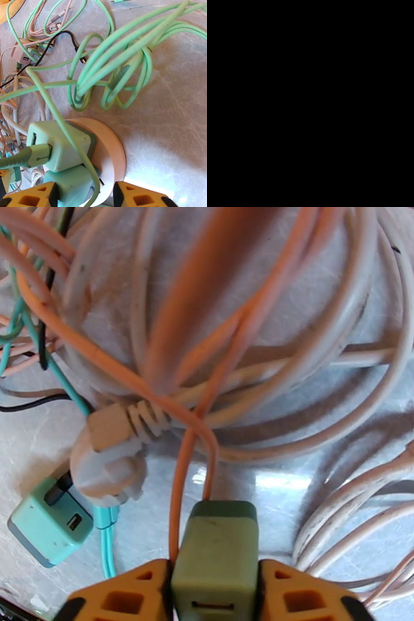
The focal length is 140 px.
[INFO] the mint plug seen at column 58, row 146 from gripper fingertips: 3 centimetres
